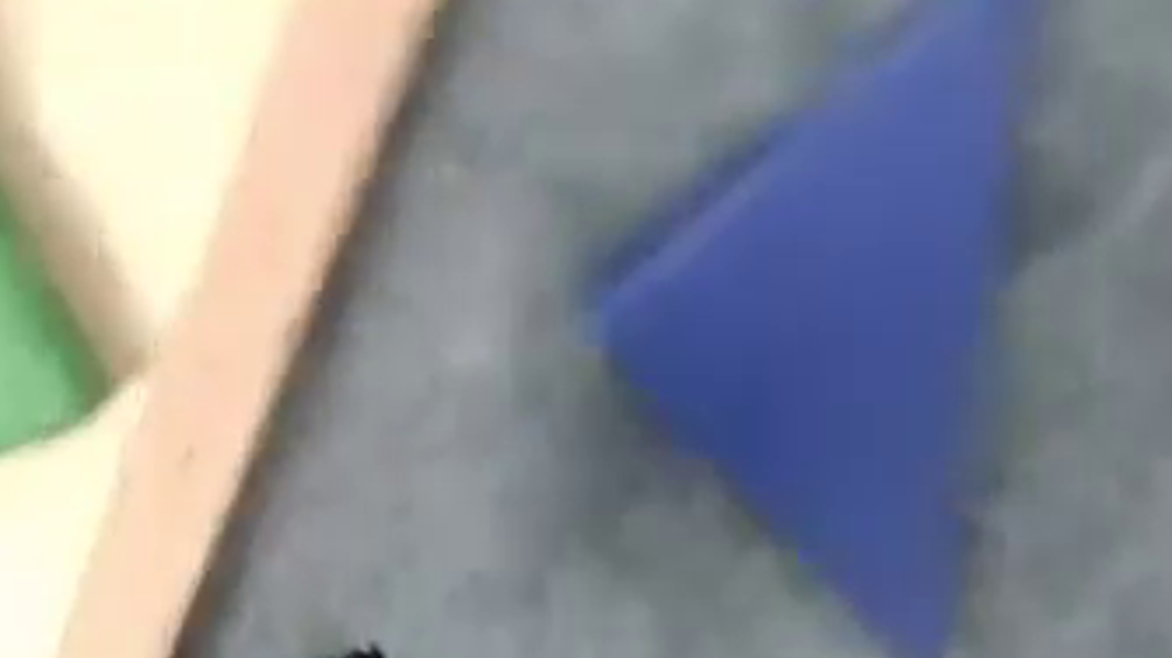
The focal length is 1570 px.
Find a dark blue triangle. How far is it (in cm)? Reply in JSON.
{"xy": [841, 337], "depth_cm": 13.0}
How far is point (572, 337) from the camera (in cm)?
13.8
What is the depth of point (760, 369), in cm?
13.1
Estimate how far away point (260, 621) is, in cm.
14.7
